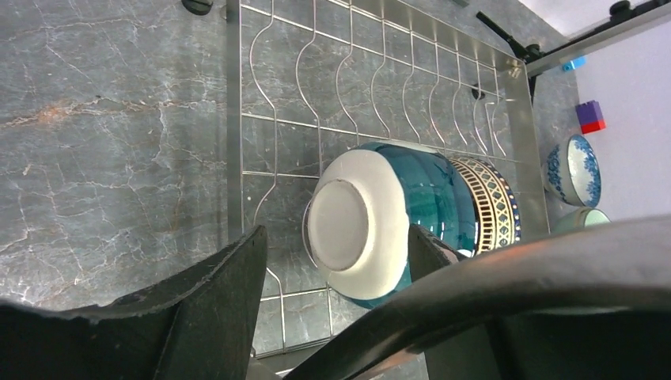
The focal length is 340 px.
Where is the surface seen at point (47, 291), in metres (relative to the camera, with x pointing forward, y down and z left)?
(0.198, 0.059, 0.171)

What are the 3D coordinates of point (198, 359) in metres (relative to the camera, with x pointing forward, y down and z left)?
(0.075, 0.037, 0.032)

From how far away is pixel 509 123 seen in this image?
0.53 meters

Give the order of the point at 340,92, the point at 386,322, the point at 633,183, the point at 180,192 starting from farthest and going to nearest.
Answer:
the point at 633,183 → the point at 340,92 → the point at 180,192 → the point at 386,322

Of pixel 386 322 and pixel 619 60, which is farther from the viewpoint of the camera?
pixel 619 60

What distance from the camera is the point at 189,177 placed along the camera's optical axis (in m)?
0.25

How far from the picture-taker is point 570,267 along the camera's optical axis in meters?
0.05

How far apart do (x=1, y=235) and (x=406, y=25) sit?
0.42 m

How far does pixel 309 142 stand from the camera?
1.036 ft

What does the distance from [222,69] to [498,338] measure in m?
0.28

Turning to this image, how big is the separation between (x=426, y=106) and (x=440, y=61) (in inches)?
3.09

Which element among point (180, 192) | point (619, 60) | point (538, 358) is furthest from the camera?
point (619, 60)

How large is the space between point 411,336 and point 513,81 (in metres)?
0.59

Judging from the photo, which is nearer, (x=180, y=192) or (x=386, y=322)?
(x=386, y=322)

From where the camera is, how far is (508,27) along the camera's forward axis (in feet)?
1.91

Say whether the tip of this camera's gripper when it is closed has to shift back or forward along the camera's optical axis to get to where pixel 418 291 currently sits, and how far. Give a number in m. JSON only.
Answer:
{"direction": "back", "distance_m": 0.077}

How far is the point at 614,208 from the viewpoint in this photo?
668mm

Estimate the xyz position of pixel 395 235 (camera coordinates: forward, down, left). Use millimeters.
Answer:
(168, 22, -27)

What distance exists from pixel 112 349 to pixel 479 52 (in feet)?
1.88

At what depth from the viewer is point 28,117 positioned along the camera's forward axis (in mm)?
205

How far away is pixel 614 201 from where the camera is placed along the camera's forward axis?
0.67 metres

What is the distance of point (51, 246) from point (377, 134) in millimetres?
284

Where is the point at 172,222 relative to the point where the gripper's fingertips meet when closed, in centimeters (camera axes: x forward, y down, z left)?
(9.2, 0.4, 11.7)

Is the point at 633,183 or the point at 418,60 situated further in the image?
the point at 633,183

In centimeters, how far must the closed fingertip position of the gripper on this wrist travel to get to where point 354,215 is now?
3.3

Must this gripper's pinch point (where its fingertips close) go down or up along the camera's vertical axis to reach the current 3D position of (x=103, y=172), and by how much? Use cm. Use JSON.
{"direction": "up", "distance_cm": 3.1}

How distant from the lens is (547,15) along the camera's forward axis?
683 mm
